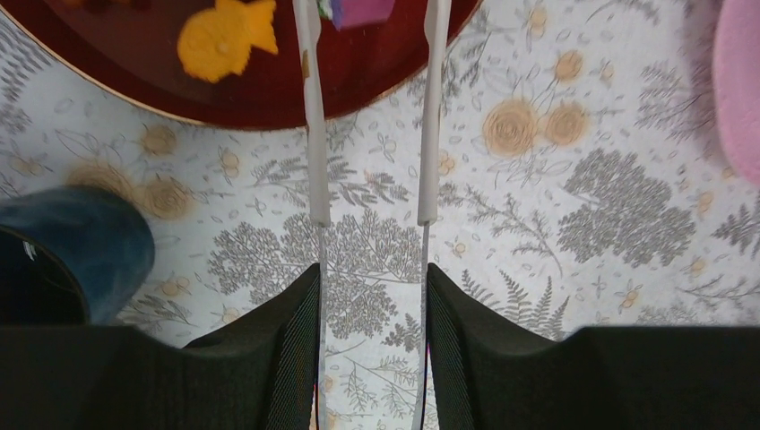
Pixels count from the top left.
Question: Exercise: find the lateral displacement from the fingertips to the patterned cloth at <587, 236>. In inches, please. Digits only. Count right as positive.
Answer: +6.5

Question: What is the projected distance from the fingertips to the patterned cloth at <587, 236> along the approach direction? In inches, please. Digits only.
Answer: 4.0

